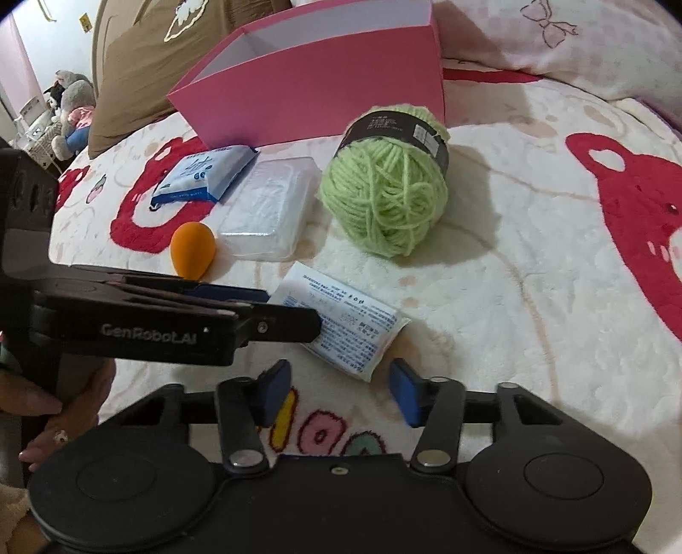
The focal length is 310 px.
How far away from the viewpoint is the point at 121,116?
0.515 meters

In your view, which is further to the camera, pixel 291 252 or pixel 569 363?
pixel 291 252

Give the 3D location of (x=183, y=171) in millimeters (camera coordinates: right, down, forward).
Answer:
(-183, -146, 323)

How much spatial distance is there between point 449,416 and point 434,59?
25.3 cm

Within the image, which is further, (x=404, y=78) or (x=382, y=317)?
(x=404, y=78)

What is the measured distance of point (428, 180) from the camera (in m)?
0.158

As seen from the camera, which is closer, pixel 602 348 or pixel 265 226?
pixel 602 348

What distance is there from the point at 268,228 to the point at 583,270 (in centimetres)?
21.5

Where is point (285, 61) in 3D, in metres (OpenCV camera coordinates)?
(-0.046, -0.203, 0.219)

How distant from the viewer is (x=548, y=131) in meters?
0.216

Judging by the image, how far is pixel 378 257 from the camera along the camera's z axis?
0.668 ft

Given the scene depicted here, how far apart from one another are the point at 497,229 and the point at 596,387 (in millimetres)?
117

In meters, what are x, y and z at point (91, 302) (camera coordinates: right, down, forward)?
(-0.080, 0.002, 0.080)

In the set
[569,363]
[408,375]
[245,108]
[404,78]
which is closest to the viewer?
[408,375]

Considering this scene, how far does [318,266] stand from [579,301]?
17.2cm

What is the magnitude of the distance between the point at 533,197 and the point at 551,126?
0.370ft

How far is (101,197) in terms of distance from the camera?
0.438 metres

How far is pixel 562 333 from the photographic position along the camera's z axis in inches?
5.59

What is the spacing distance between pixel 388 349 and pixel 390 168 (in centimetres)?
9.6

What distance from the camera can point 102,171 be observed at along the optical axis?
20.22 inches

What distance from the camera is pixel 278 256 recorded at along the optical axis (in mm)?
227

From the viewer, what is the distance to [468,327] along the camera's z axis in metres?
0.162

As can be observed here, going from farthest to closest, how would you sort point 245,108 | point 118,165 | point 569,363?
point 118,165 → point 245,108 → point 569,363
